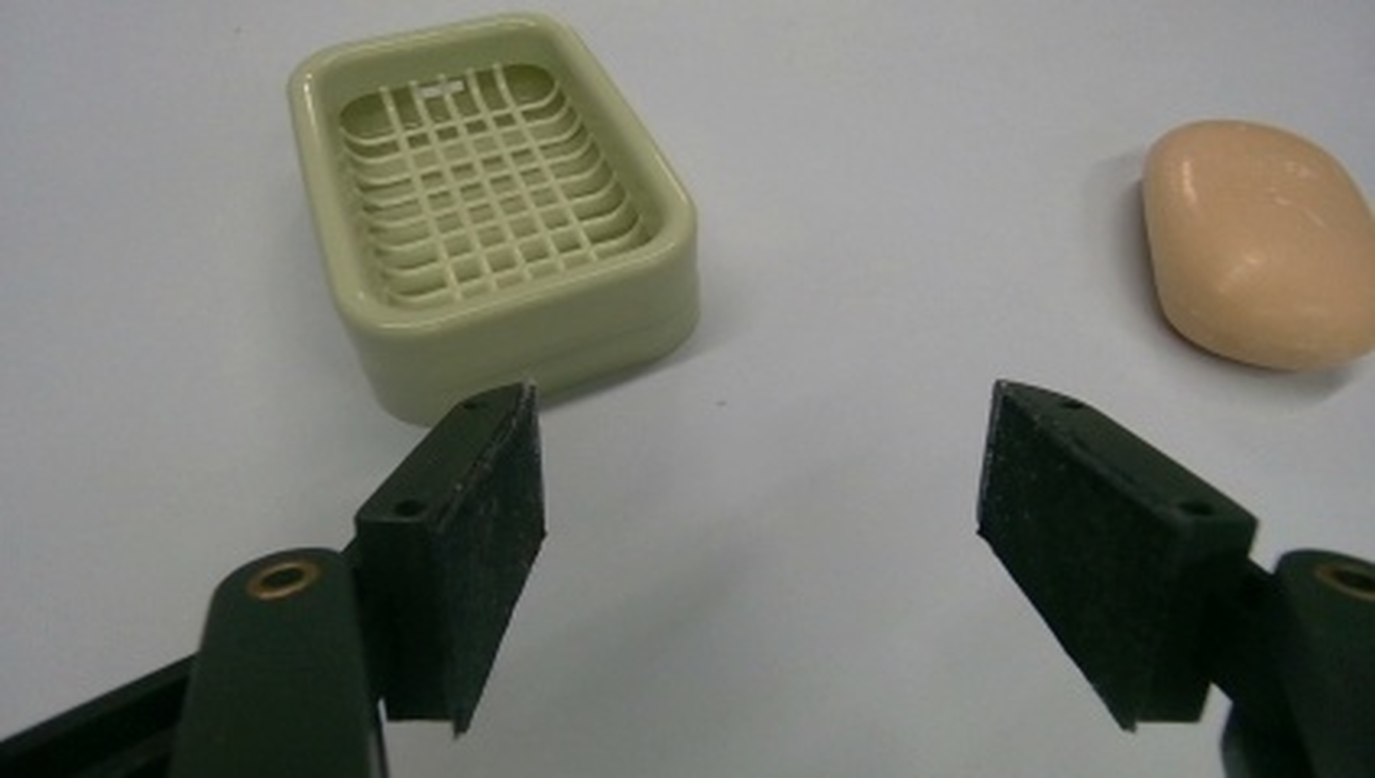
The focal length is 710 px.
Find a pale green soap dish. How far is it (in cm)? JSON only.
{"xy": [504, 209], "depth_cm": 19.4}
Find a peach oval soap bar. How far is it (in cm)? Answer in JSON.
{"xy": [1256, 212], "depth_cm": 18.6}
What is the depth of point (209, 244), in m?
0.202
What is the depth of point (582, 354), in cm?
16.8
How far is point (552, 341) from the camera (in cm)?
16.1
